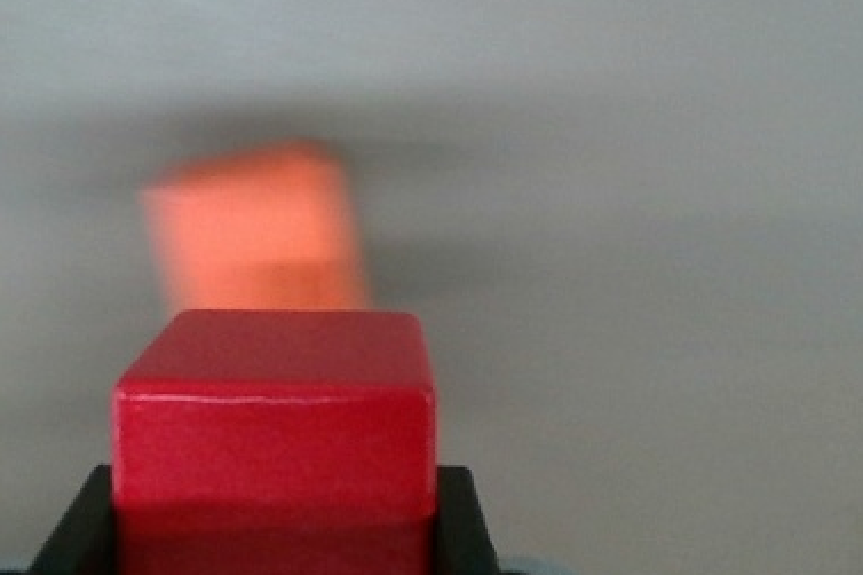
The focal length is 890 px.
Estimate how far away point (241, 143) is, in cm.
30.5
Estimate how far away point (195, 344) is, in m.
0.162
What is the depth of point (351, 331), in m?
0.172
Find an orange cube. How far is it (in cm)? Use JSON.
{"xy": [248, 225], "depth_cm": 26.4}
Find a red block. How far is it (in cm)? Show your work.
Pixel: (273, 431)
Edges: (115, 497), (433, 497)
Size in pixels = 433 - 115 = 318 px
Real size ≈ 5.0 cm
Distance from the camera = focal length * real size / size in pixels = 890 * 5.0 / 318 = 14.0 cm
